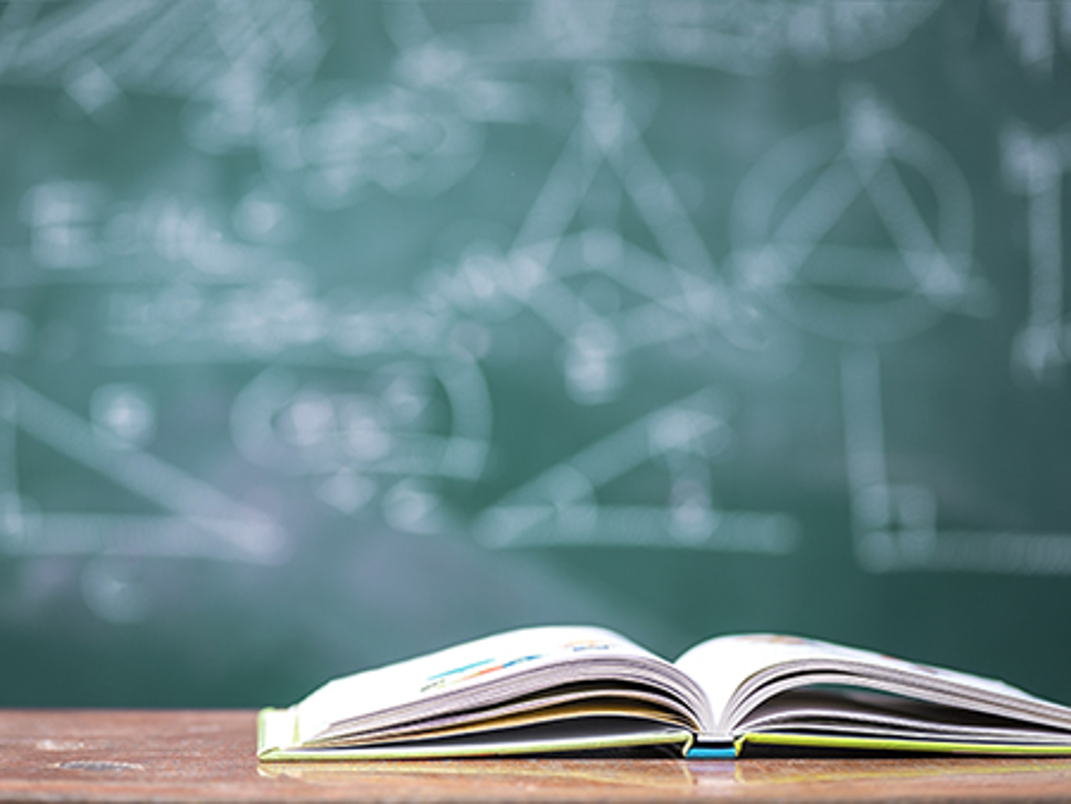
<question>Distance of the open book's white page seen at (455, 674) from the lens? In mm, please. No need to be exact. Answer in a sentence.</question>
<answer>That's 667 mm.</answer>
